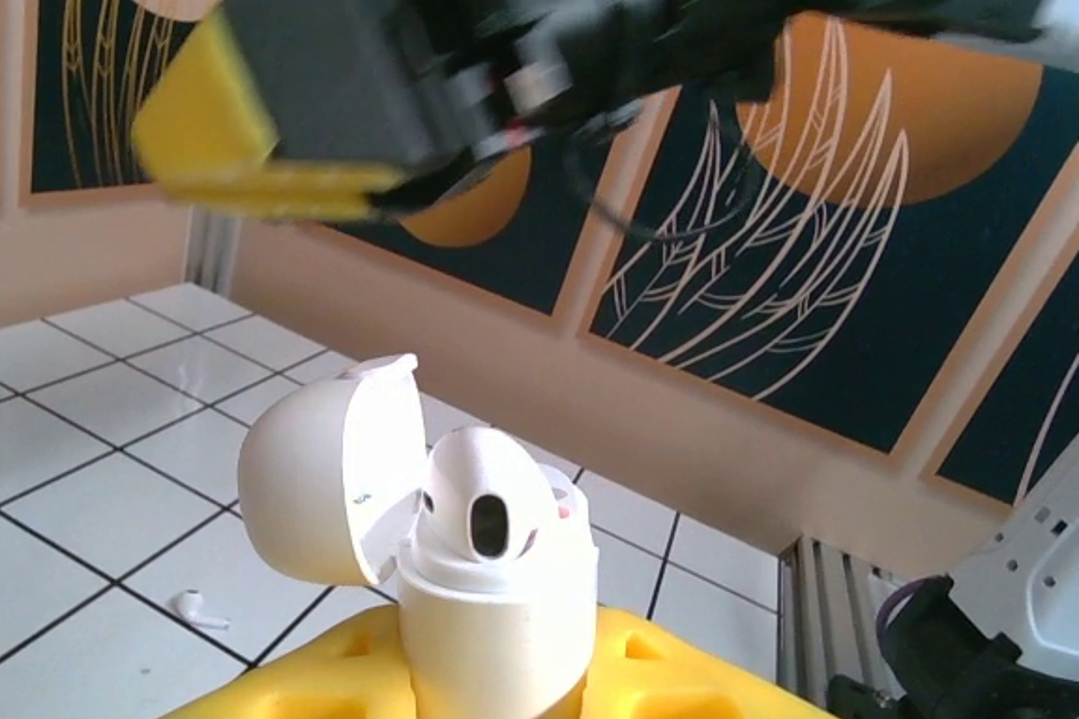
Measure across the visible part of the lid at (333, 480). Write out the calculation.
Physical span ≈ 2.1 cm
Opposite edges: (324, 380), (344, 583)
Span in pixels = √((344 − 324)² + (583 − 380)²) = 204 px
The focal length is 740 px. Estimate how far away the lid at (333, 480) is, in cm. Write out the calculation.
Distance = focal length × physical span / span in pixels = 740 × 2.1 / 204 = 7.6 cm
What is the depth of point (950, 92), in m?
0.597
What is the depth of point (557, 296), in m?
0.765
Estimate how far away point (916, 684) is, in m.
0.411
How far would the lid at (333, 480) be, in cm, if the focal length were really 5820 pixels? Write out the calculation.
Distance = focal length × physical span / span in pixels = 5820 × 2.1 / 204 = 59.9 cm
